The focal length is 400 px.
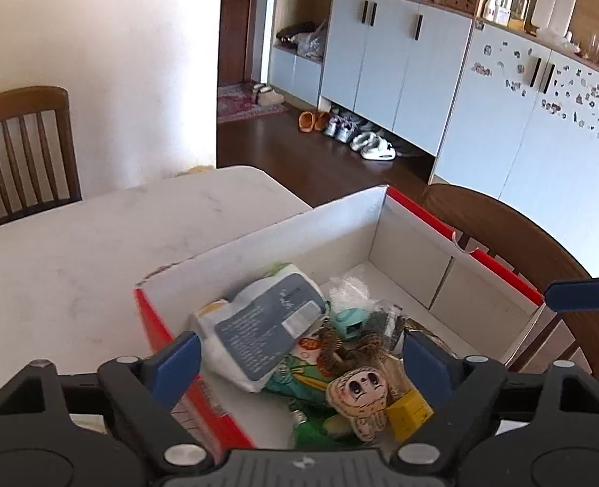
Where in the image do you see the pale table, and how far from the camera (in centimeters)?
[41, 271], 40.2 centimeters

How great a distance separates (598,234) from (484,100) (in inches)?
32.71

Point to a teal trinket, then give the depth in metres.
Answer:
(350,319), 0.370 metres

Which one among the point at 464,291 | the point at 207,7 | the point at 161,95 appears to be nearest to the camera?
the point at 464,291

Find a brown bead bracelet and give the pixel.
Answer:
(350,348)

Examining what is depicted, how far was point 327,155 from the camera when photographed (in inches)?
91.78

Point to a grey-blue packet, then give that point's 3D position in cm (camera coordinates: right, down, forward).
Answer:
[265, 330], at (-2.8, 7.1, 32.0)

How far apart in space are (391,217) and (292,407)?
0.746 feet

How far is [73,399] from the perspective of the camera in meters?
0.08

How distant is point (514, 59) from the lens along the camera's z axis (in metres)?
1.47

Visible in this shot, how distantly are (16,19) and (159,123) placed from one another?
23.61 inches

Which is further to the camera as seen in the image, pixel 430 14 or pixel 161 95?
pixel 430 14

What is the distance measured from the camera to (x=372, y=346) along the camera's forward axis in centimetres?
32.1

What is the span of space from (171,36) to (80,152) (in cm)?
45.3

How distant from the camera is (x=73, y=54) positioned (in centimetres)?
89.1

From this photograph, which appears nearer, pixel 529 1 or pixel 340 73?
pixel 529 1

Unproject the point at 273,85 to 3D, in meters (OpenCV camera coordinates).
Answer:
(-0.208, -1.230, 2.947)

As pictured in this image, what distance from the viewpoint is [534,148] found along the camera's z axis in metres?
1.55

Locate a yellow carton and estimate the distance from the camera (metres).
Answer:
(408, 412), 0.271 metres

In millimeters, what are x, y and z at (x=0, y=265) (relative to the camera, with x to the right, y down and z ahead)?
(-374, 28, 396)

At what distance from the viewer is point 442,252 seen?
15.13 inches

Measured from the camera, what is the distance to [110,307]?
382 millimetres
